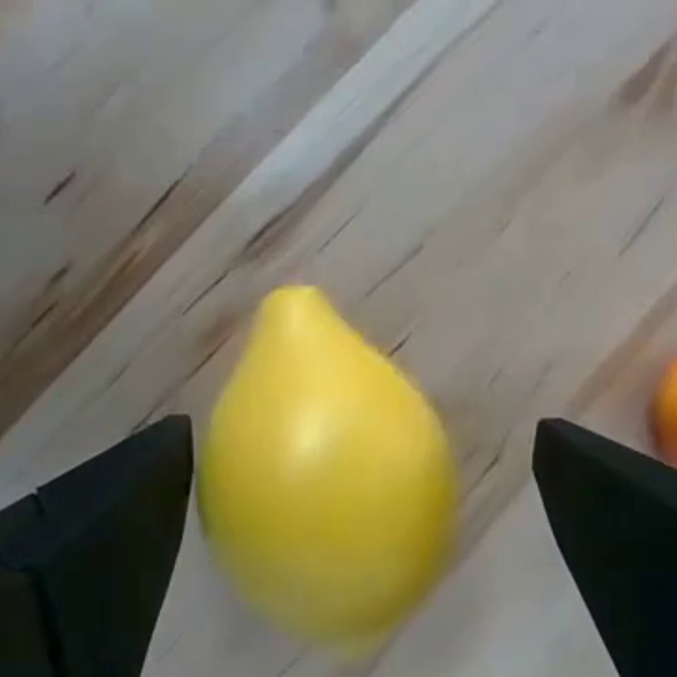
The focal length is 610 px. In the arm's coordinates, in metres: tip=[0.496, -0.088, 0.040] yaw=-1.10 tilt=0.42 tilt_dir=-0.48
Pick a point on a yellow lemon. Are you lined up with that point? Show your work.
Yellow lemon: pixel (326, 461)
Spot straight below the gripper: (362, 449)
Offset right in the picture ~ -0.013 m
Offset up in the picture ~ 0.005 m
Picture right, in the arm's axes = (cos(yaw), sin(yaw)) = (cos(-1.10), sin(-1.10)) = (0.454, -0.891)
Picture up, in the arm's axes = (-sin(yaw), cos(yaw)) = (0.891, 0.454)
Move = offset right * picture right + offset up * picture up = -0.013 * (0.454, -0.891) + 0.005 * (0.891, 0.454) = (-0.001, 0.014) m
Target = tip + move = (0.496, -0.088) + (-0.001, 0.014) = (0.495, -0.074) m
Distance to move = sqrt((-0.001)**2 + 0.014**2) = 0.014 m
Lined up (within 0.02 m)? 0.014 < 0.02, so yes
